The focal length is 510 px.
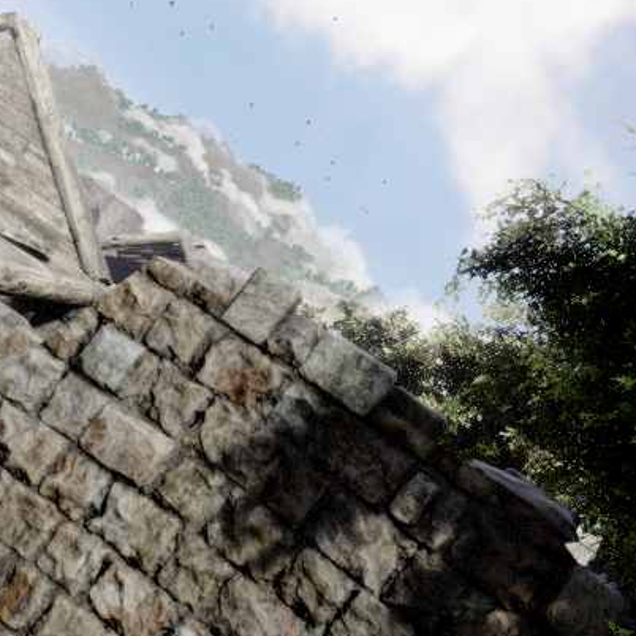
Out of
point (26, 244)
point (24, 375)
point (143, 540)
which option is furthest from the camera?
point (26, 244)

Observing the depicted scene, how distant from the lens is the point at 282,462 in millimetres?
3170

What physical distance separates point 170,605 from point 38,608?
900mm

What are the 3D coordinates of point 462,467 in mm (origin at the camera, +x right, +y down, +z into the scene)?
(881, 939, 3143)

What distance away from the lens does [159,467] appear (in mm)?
3153

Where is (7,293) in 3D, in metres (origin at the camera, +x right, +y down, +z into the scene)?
(-4.03, -0.31, 6.23)

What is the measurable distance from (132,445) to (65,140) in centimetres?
778

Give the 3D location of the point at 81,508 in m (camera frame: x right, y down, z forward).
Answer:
(-1.58, 1.28, 3.08)

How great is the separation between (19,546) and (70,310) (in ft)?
17.9

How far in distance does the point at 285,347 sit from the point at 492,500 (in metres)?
1.59

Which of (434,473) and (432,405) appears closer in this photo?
(434,473)

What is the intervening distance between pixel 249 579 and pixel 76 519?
1224 millimetres

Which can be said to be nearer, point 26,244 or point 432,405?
point 26,244

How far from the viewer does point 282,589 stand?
2966 millimetres

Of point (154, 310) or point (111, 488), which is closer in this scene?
point (111, 488)

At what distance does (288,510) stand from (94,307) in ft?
6.34

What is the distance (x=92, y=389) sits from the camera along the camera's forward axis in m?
3.29

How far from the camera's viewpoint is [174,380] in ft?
10.8

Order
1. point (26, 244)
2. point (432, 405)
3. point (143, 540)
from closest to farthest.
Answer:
point (143, 540), point (26, 244), point (432, 405)

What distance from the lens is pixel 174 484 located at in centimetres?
313

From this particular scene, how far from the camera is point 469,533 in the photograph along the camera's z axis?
120 inches

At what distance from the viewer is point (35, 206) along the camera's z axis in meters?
8.57

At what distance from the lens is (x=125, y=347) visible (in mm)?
3292
